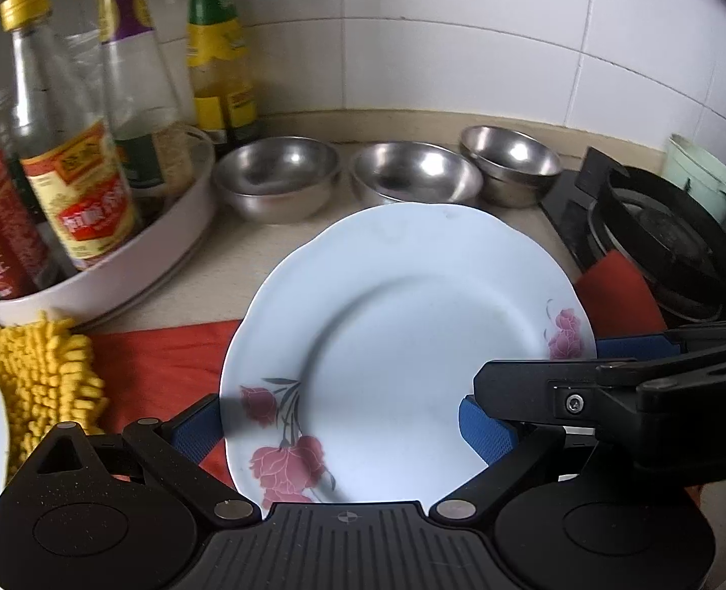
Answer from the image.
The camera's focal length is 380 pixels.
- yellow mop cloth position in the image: (46, 368)
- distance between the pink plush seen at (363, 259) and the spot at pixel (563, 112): no pink plush in this image
